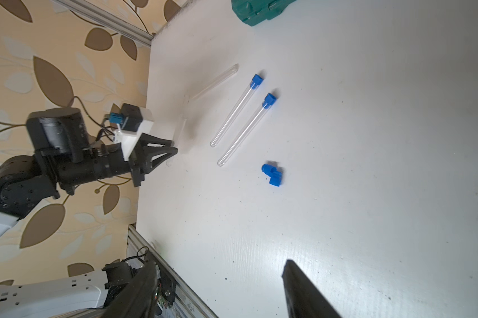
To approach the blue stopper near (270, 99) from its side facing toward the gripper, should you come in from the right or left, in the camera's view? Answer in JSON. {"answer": "left"}
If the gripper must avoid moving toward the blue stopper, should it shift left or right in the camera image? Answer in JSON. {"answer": "left"}
